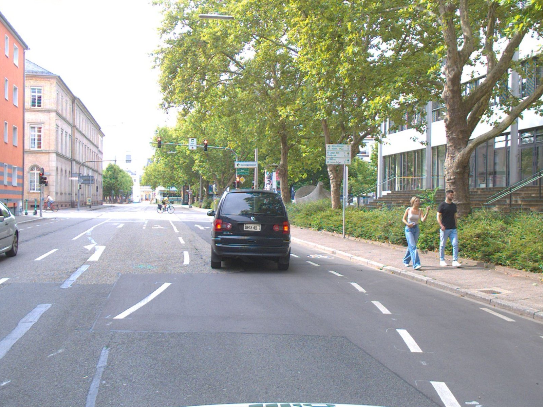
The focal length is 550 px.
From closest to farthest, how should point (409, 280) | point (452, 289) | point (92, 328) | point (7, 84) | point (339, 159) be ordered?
point (92, 328)
point (452, 289)
point (409, 280)
point (339, 159)
point (7, 84)

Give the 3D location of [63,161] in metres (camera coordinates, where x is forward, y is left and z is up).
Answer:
(63.72, 24.36, 4.70)

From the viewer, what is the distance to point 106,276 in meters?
10.4

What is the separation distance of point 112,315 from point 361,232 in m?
14.2

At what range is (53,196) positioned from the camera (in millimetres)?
57794

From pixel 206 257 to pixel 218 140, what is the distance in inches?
1949

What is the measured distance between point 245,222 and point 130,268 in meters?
2.69

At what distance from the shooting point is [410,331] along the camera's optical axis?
6697mm

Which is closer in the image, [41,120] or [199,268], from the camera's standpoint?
[199,268]

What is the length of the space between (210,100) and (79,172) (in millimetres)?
44105

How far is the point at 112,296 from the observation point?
27.8 feet

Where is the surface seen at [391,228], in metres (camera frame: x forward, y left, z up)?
(17.73, -3.88, -0.77)

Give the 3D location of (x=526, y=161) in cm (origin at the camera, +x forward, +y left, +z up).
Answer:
(3425, -1585, 247)

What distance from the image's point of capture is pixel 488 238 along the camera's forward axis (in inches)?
534

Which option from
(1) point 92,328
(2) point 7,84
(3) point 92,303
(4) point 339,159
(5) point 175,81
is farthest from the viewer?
(2) point 7,84

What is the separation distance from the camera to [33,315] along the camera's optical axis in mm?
6931

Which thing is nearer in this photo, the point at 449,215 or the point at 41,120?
the point at 449,215

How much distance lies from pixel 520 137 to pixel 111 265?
26872mm

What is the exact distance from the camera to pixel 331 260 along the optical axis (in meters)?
14.8

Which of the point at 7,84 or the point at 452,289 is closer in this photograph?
the point at 452,289

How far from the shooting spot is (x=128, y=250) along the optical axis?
51.9 ft

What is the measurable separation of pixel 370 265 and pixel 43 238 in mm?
12580

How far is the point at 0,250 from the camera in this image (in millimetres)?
12425
